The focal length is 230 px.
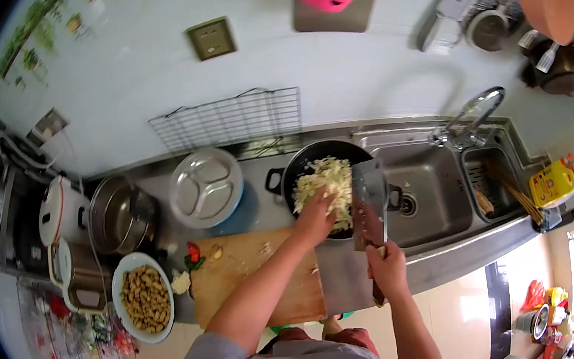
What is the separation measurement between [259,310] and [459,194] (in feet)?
2.69

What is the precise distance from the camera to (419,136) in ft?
2.29

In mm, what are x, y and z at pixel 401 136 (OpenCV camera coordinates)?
(394, -155, 719)

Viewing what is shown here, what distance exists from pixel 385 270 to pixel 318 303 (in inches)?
9.36

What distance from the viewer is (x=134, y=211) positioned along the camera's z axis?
50.2 cm

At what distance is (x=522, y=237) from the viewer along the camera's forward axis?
500 mm

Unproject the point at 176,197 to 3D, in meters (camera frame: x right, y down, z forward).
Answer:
(-0.312, 0.046, 0.590)

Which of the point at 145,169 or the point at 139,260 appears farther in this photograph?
the point at 145,169

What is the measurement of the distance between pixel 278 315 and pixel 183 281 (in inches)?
10.80

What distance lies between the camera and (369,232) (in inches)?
17.39

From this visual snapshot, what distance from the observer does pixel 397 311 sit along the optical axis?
32.5cm

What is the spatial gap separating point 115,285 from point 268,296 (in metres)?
0.58

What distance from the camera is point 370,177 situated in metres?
0.45

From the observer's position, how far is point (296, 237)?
1.451ft

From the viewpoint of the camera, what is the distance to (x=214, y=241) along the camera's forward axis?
614mm

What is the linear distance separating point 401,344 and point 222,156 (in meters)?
0.61

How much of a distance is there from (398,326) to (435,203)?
2.020 feet

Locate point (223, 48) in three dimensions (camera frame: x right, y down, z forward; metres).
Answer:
(-0.130, -0.253, 0.382)

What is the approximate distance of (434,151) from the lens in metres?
0.79
